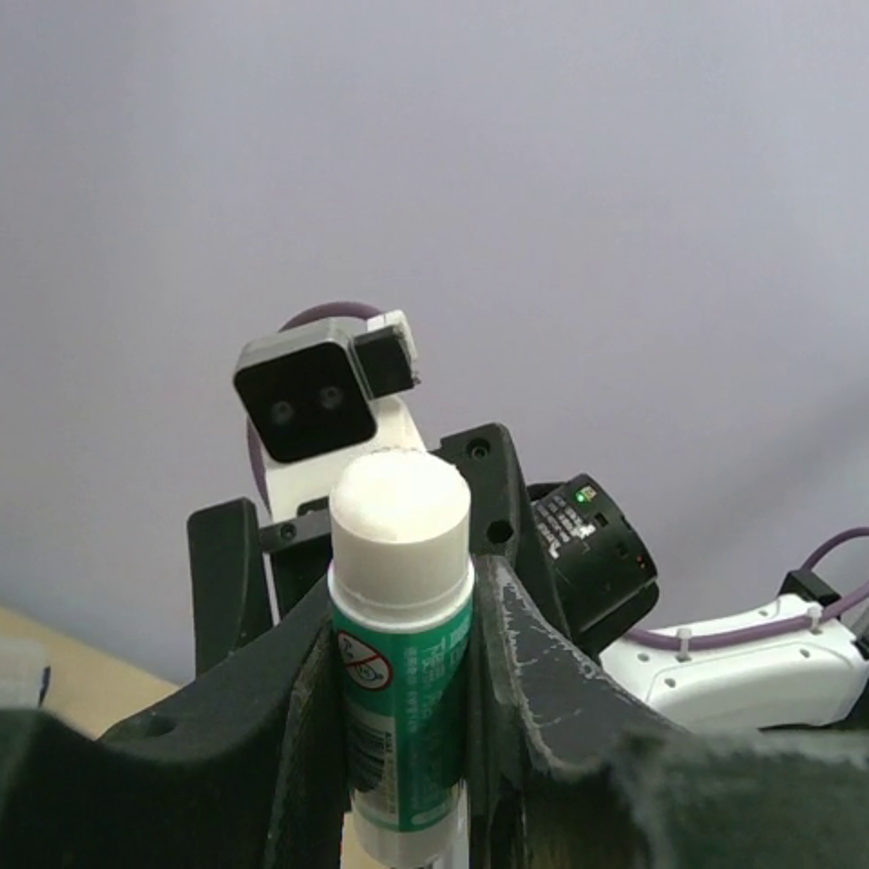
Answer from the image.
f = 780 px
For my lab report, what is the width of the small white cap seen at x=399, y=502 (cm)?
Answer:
about 1.7 cm
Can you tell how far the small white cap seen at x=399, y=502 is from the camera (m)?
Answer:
about 0.096 m
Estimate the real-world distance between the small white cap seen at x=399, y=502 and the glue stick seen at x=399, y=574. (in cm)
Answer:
about 0.9 cm
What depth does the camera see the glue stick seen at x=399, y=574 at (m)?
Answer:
about 0.094 m
